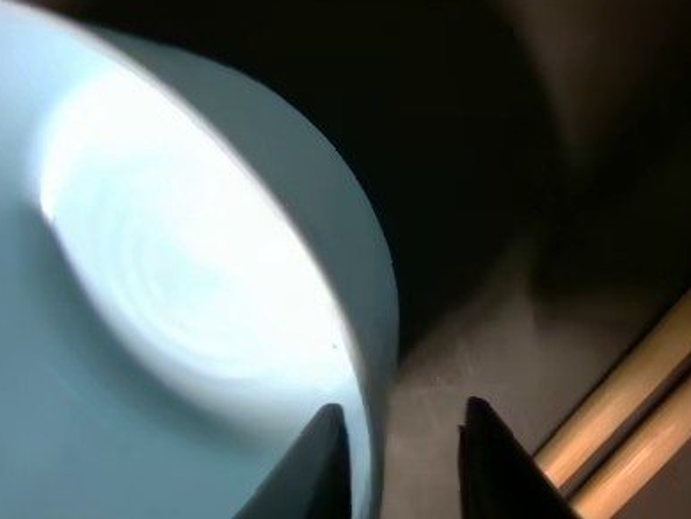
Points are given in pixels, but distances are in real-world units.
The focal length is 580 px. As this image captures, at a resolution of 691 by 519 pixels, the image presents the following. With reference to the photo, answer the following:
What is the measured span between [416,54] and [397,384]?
0.236ft

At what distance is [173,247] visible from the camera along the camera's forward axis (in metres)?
0.136

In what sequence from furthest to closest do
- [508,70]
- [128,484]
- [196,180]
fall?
1. [128,484]
2. [196,180]
3. [508,70]

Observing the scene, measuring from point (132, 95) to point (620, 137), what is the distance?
3.71 inches

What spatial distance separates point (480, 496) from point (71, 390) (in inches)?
4.70

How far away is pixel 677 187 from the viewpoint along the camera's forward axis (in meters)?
0.093

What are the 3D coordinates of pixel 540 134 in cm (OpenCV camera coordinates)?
(3.5, -2.2, 10.0)

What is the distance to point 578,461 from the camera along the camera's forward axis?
0.383 ft

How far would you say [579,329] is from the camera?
0.362 feet

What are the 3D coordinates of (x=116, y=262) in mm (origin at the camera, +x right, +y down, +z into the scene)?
(-55, 0, 143)

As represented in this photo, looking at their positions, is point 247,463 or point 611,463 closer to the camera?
point 611,463

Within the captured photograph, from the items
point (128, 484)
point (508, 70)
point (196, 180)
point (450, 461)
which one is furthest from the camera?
point (128, 484)

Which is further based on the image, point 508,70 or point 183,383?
point 183,383

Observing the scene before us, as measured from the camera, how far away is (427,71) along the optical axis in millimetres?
103

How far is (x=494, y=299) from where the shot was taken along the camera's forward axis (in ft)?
0.378

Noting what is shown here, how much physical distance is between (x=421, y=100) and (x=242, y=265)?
0.055 meters

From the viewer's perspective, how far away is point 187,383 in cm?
15.3

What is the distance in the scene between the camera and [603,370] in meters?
0.112

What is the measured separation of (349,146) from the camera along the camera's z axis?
0.375 feet

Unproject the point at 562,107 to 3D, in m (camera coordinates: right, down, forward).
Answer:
(0.038, -0.026, 0.096)

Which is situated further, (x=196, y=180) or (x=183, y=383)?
(x=183, y=383)

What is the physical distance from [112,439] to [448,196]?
10.5 cm

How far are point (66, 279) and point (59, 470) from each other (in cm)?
4.5
